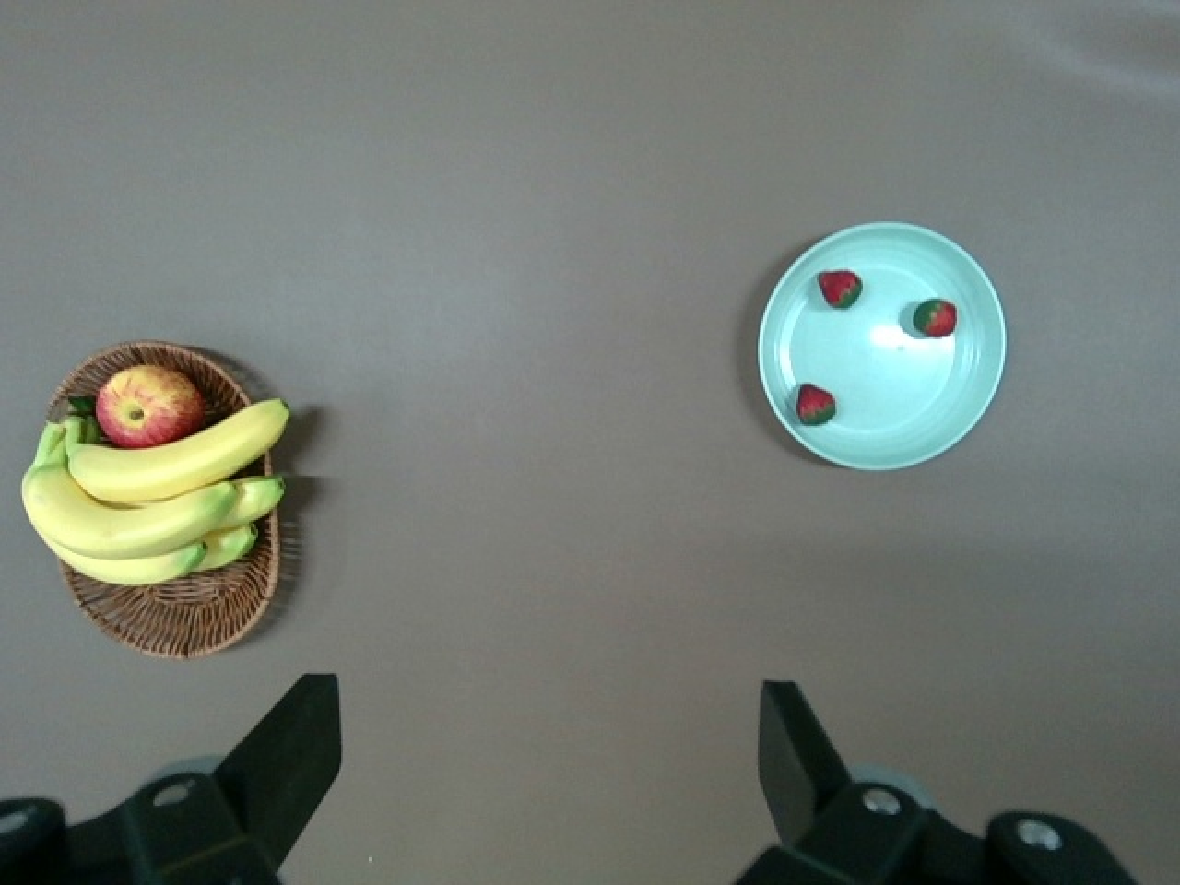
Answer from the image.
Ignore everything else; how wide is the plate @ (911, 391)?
0.198 m
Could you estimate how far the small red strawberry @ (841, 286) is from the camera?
0.565 m
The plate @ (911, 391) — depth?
0.599 m
